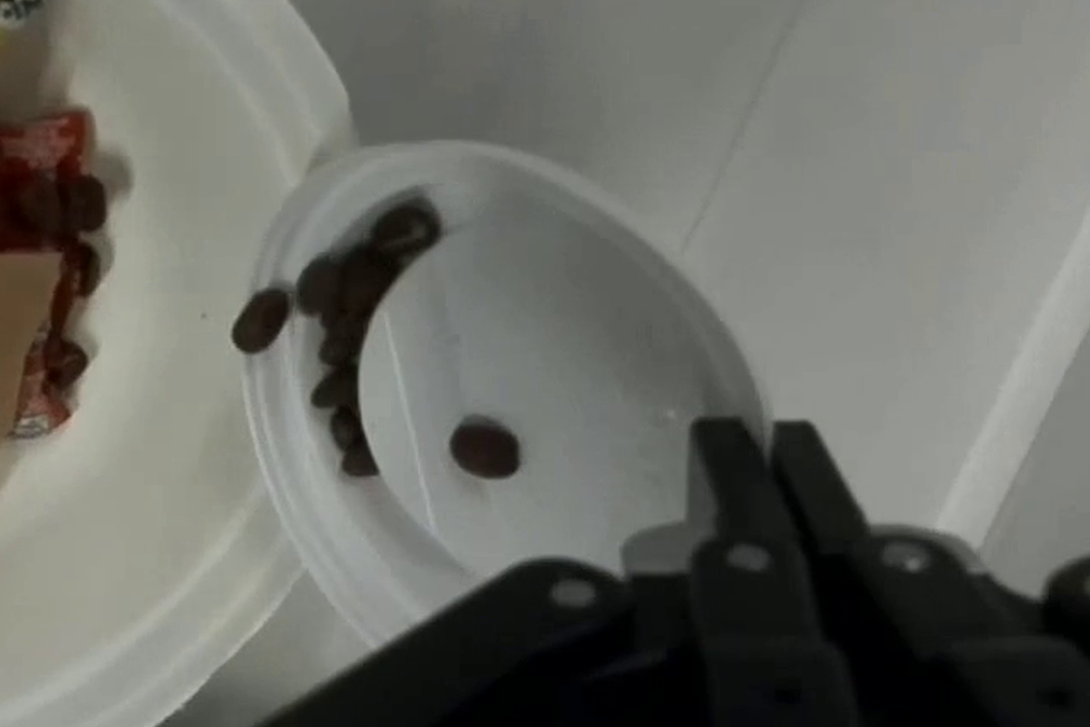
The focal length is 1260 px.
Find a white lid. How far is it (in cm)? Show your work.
Location: (547, 328)
Edge pixels: (255, 431), (701, 295)
Apparent size = √((701 - 255)² + (431 - 295)²) = 466 px
True size ≈ 7.4 cm
Depth = focal length × true size / apparent size = 1260 × 7.4 / 466 = 20.0 cm
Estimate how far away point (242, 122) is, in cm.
20.6
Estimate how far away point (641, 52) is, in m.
0.311
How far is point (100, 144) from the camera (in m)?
0.228
